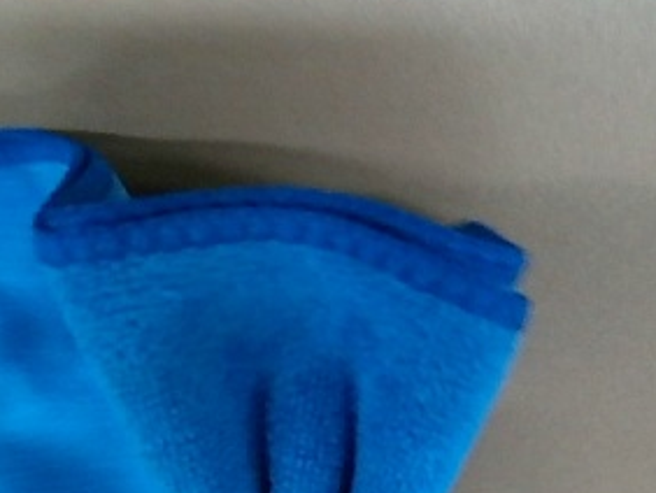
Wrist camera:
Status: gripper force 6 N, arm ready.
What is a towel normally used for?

It is normally used for drying or wiping things.

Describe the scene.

A bright blue, soft-looking cloth with a darker blue stitched border lies folded against a plain grey-beige surface. It fills the lower left of the view, with creases near the bottom. The image is somewhat blurry.

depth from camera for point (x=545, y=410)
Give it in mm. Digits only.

207

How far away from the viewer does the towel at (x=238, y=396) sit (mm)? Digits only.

150

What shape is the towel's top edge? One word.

Curved

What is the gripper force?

6 N

